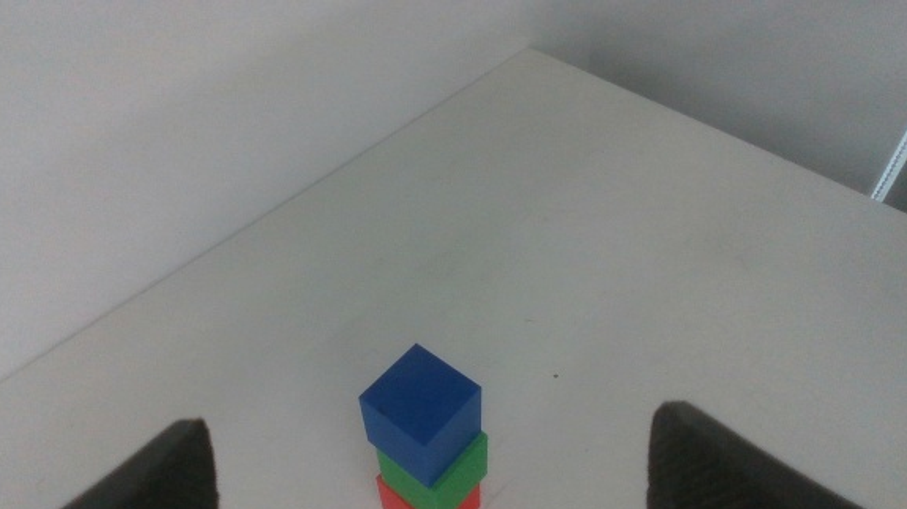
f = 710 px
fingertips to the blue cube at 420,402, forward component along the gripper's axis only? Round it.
Around 23 centimetres to go.

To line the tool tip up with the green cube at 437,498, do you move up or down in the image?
I'd say down.

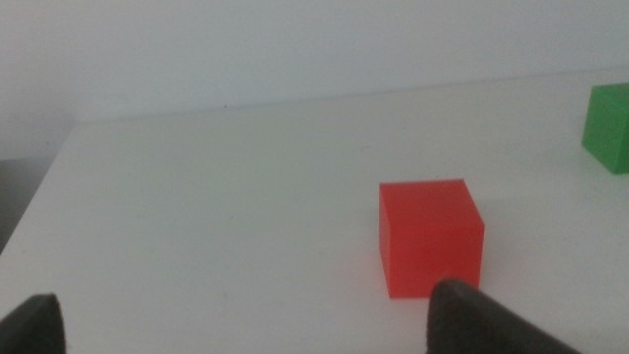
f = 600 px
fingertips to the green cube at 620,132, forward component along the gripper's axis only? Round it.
Around 30 centimetres to go.

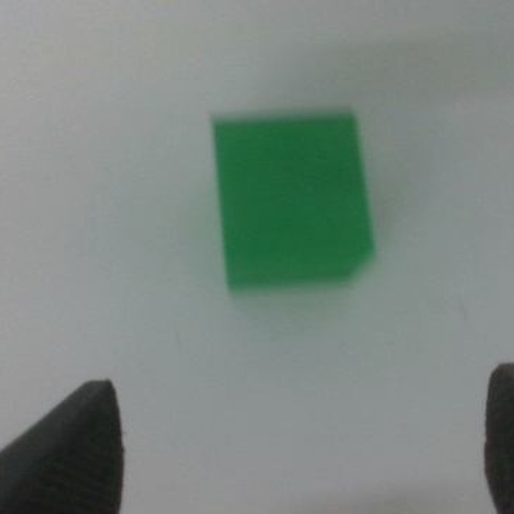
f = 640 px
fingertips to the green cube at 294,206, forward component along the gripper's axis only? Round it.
Around 11 centimetres to go.

